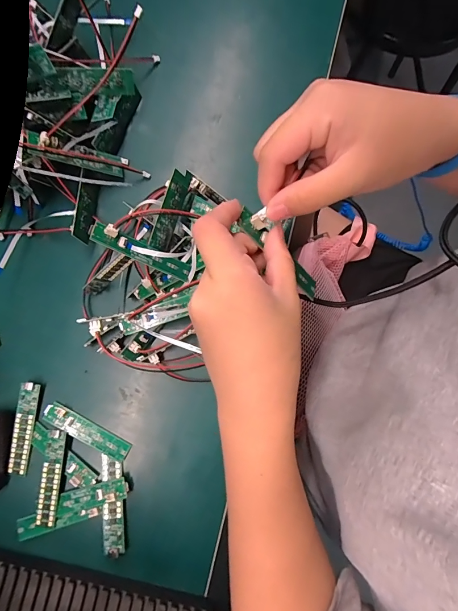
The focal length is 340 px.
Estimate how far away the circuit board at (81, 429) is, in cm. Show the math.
Edge pixels: (45, 408), (127, 455)
True size ≈ 8.7 cm
Size in pixels = √((127 − 45)² + (455 − 408)²) = 95 px
Depth = focal length × true size / size in pixels = 340 × 8.7 / 95 = 31.1 cm
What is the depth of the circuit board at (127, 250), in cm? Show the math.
Edge pixels: (91, 230), (189, 273)
True size ≈ 8.5 cm
Size in pixels = √((189 − 91)² + (273 − 230)²) = 107 px
Depth = focal length × true size / size in pixels = 340 × 8.5 / 107 = 27.0 cm
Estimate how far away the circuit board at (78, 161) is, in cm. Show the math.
Edge pixels: (24, 147), (124, 174)
True size ≈ 9.7 cm
Size in pixels = √((124 − 24)² + (174 − 147)²) = 104 px
Depth = focal length × true size / size in pixels = 340 × 9.7 / 104 = 31.7 cm
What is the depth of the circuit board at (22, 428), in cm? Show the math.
Edge pixels: (31, 381), (17, 475)
True size ≈ 8.5 cm
Size in pixels = √((31 − 17)² + (475 − 381)²) = 95 px
Depth = focal length × true size / size in pixels = 340 × 8.5 / 95 = 30.4 cm
